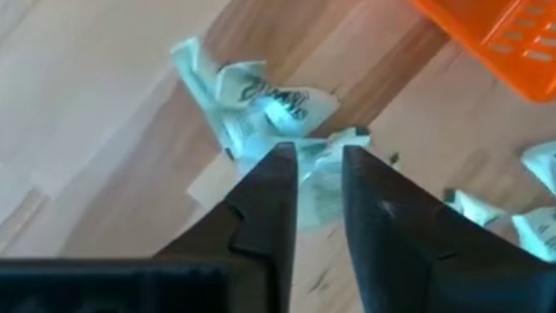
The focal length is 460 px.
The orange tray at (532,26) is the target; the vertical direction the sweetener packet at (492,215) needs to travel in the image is up.
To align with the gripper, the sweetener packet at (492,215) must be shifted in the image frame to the left.
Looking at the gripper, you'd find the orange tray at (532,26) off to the right in this shot.
